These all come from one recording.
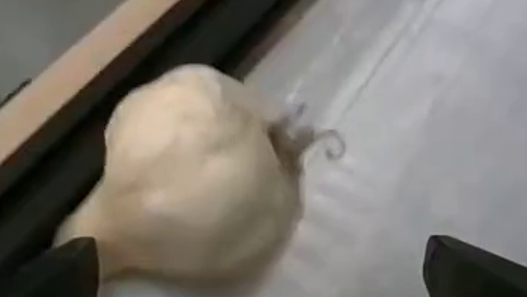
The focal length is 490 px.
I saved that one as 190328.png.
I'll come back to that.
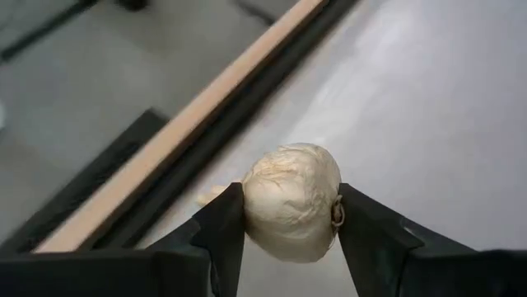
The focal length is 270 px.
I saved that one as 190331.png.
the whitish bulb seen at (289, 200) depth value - 91 mm
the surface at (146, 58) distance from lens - 1224 mm
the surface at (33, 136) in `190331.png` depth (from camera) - 1048 mm
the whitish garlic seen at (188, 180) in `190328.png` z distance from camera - 87 mm
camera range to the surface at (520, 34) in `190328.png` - 175 mm
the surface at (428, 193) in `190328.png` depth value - 142 mm
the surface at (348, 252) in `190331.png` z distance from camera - 91 mm
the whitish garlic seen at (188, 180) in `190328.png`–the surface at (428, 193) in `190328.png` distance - 82 mm
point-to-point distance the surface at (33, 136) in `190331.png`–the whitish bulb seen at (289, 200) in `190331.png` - 1338 mm
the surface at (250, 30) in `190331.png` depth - 1338 mm
